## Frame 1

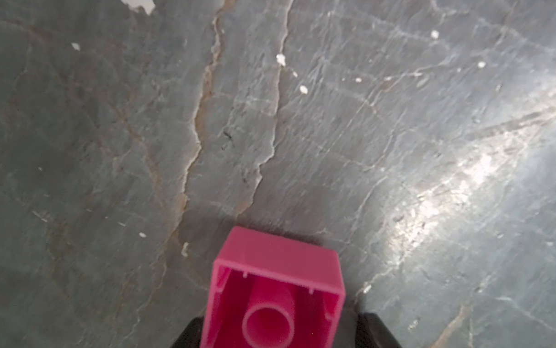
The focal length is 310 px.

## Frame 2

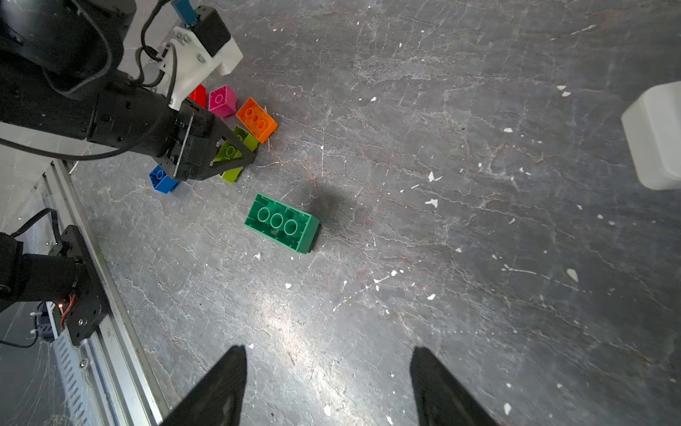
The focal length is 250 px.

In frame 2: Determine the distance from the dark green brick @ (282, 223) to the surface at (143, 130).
approx 14.6 cm
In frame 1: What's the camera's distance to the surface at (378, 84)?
Estimated at 8.3 cm.
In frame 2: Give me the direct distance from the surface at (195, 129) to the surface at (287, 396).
I get 25.6 cm.
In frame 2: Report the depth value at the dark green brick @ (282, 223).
Its depth is about 22.7 cm.
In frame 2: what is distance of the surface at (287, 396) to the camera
Somewhere near 23.8 cm.
